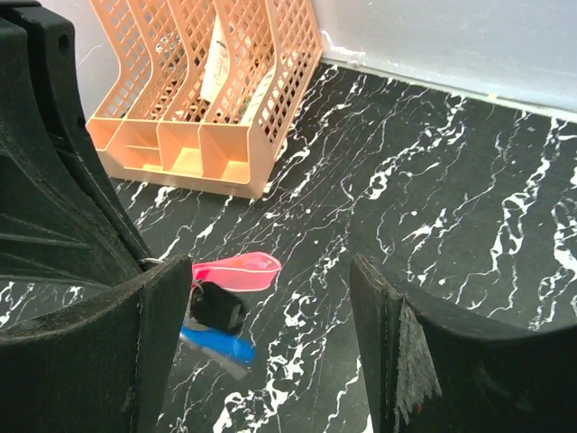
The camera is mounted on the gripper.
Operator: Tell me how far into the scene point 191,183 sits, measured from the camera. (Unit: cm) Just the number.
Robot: 55.1
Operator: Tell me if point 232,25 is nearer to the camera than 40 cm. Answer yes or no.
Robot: No
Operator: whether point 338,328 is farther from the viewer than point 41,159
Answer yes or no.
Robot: Yes
